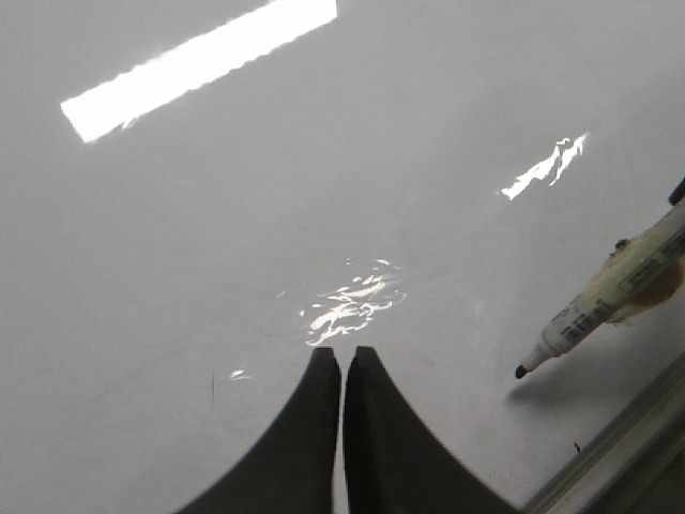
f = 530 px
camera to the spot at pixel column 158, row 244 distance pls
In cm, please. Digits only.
25.0
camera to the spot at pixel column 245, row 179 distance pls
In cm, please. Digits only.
26.6
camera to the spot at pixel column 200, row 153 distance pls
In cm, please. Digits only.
26.5
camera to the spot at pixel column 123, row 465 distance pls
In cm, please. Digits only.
22.3
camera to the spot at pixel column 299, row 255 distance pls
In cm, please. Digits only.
26.1
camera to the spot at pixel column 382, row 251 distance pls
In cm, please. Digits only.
27.0
